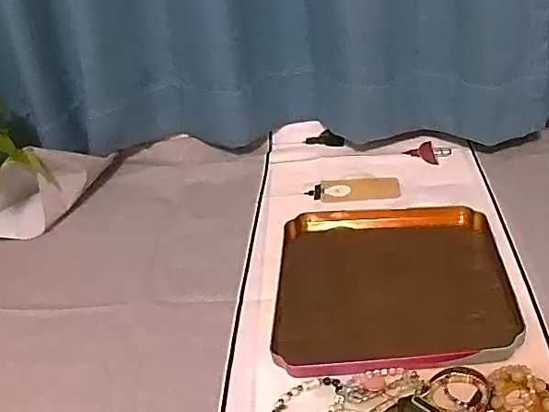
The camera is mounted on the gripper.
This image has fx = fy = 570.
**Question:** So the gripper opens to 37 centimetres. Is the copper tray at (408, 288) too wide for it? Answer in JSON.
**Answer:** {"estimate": false}

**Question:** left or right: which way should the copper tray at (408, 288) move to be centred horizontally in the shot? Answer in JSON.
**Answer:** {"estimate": "left"}

